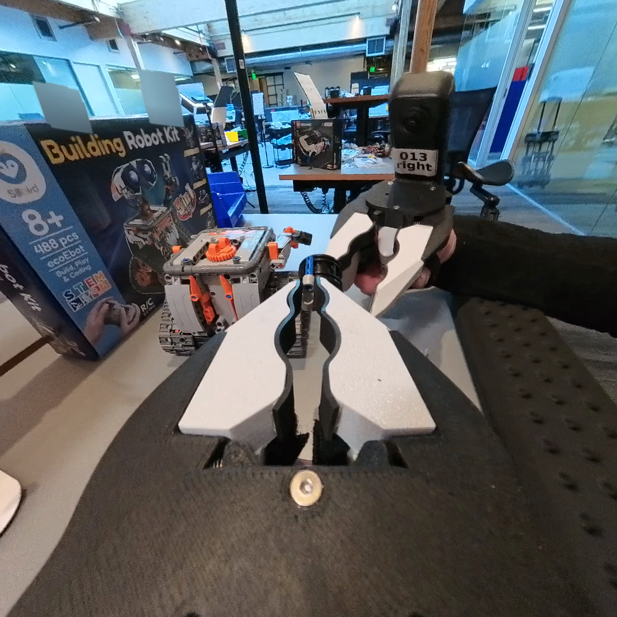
- How long would a straight line from the surface at (542, 76) to the surface at (543, 260) be? Tell me briefly.
- They're about 15 ft apart.
- Let me know the depth of the surface at (542, 76). Tell me briefly.
- I'd estimate 10 ft.
